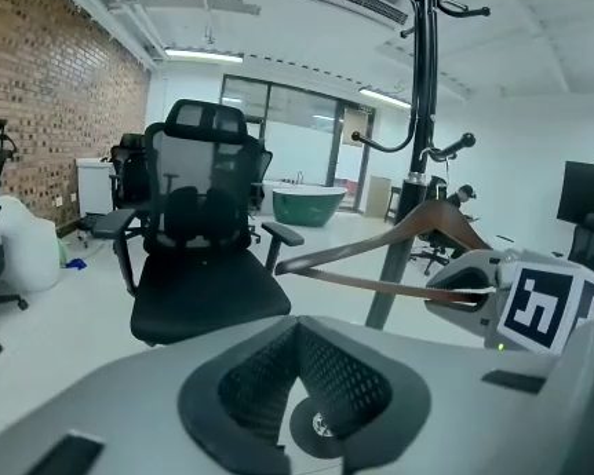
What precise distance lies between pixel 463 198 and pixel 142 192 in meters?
4.54

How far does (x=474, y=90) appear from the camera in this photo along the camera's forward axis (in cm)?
293.0

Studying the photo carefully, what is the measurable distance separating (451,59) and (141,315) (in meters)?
4.73

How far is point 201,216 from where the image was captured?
0.91m

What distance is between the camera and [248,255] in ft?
3.33

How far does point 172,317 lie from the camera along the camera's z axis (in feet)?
1.80

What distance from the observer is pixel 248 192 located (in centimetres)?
98.5

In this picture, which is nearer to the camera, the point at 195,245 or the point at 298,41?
the point at 195,245

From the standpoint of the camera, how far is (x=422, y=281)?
238.5 cm

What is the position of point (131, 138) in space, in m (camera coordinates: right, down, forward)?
(-1.916, -1.089, 1.851)

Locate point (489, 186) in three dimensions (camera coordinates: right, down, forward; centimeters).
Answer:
(363.7, -85.2, 301.1)

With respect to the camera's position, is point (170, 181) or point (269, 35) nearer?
point (170, 181)

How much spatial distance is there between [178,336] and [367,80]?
17.759 feet

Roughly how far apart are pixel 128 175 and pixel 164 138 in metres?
1.90

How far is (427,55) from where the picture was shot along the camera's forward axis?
0.28 meters

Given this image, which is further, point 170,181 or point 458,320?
point 170,181

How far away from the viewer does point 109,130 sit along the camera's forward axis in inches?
88.67
